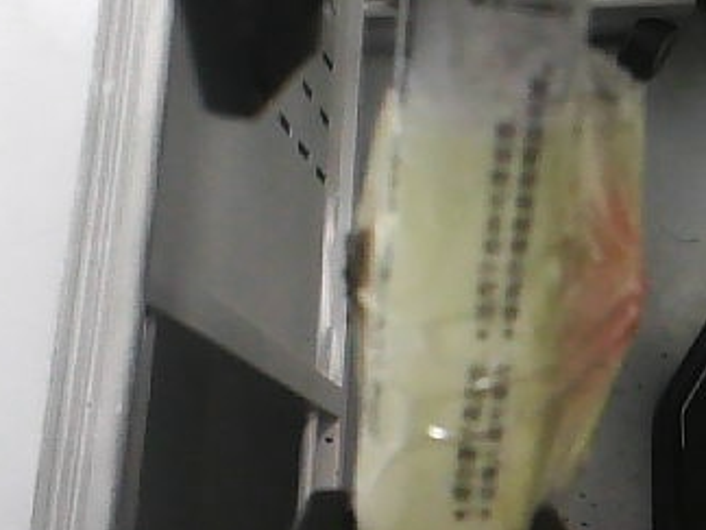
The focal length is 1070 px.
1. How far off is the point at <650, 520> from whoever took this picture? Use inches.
Roughly 40.0 inches from the viewpoint.
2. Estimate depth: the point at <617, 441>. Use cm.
It's about 104.6 centimetres away.
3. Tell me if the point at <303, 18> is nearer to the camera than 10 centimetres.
Yes.
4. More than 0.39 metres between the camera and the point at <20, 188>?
No.
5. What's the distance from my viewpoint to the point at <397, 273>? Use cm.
9.3 centimetres from the camera.
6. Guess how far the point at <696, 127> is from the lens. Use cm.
113.2 centimetres or so.
